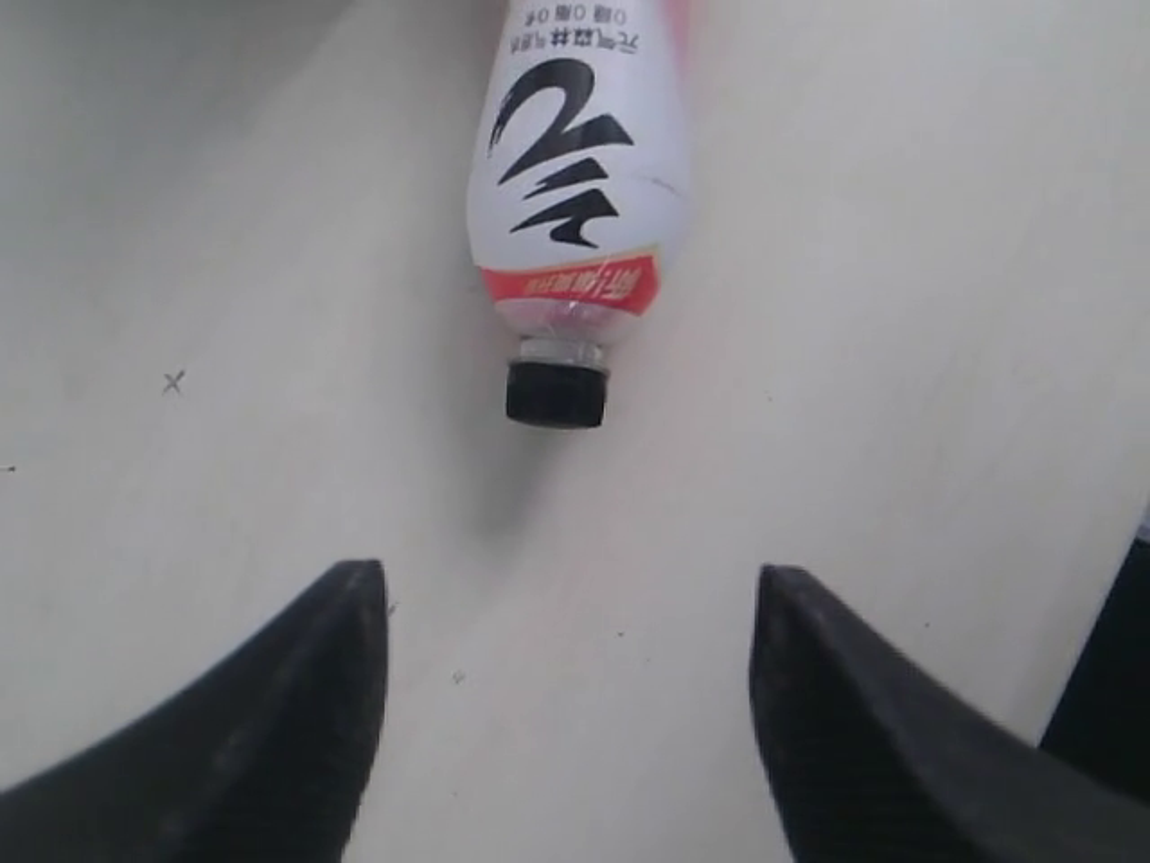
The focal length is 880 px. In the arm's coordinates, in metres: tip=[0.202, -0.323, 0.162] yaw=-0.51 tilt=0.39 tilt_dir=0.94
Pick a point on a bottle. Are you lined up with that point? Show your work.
Bottle: pixel (579, 169)
Going straight down, the gripper lands at: (550, 498)
Gap right in the picture: about 0.005 m
Gap up in the picture: about 0.095 m
Picture right, in the arm's axes = (cos(yaw), sin(yaw)) = (cos(-0.51), sin(-0.51)) = (0.873, -0.488)
Picture up, in the arm's axes = (-sin(yaw), cos(yaw)) = (0.488, 0.873)
Move = gap right * picture right + gap up * picture up = 0.005 * (0.873, -0.488) + 0.095 * (0.488, 0.873) = (0.051, 0.080) m
Target = tip + move = (0.202, -0.323) + (0.051, 0.080) = (0.253, -0.243) m
Distance to move = sqrt(0.051^2 + 0.080^2) = 0.095 m
Lined up (within 0.02 m)? 0.095 >= 0.02, so no
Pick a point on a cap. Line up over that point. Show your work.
Cap: pixel (556, 391)
Going straight down, the gripper lands at: (550, 498)
Gap right in the picture: about 0.000 m
Gap up in the picture: about 0.034 m
Picture right, in the arm's axes = (cos(yaw), sin(yaw)) = (cos(-0.51), sin(-0.51)) = (0.873, -0.488)
Picture up, in the arm's axes = (-sin(yaw), cos(yaw)) = (0.488, 0.873)
Move = gap right * picture right + gap up * picture up = 0.000 * (0.873, -0.488) + 0.034 * (0.488, 0.873) = (0.017, 0.030) m
Target = tip + move = (0.202, -0.323) + (0.017, 0.030) = (0.219, -0.293) m
Distance to move = sqrt(0.017^2 + 0.030^2) = 0.034 m
Lined up before the move (within 0.02 m)? 0.034 >= 0.02, so no
